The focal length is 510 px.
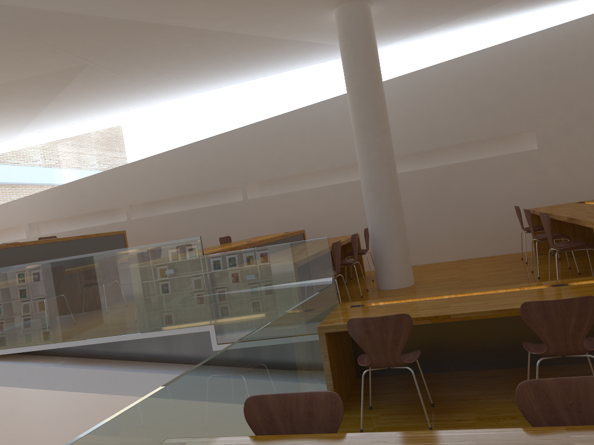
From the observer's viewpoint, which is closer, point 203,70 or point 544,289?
point 544,289

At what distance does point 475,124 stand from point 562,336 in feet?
16.5

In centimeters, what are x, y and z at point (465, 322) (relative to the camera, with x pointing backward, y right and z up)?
(-385, 126, -75)

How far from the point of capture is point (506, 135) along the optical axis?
7.19 meters

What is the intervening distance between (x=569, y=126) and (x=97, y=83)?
6.58 m

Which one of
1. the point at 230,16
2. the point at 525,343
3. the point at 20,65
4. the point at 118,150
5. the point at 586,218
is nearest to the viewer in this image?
the point at 525,343

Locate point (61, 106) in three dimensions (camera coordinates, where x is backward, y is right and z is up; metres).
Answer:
(-8.15, -3.73, 1.84)

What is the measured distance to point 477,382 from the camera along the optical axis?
3613 millimetres

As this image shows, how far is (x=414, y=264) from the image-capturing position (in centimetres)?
758

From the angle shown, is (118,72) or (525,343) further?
(118,72)

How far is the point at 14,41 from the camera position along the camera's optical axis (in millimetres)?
5854

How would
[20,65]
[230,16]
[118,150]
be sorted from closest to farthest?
[230,16] < [20,65] < [118,150]

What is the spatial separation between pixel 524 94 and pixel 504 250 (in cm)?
216

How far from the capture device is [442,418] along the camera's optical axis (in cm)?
312

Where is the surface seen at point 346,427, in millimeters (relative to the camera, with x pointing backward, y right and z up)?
(-3208, 306, -1279)

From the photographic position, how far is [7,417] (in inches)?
391

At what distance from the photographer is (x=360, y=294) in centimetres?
579

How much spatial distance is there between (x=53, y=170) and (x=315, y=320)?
300 inches

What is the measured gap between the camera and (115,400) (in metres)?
9.20

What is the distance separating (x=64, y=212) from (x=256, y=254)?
6.34 m

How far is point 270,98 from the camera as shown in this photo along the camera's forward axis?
8198mm

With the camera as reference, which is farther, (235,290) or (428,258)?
(428,258)

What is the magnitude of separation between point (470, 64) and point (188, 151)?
4.54 meters
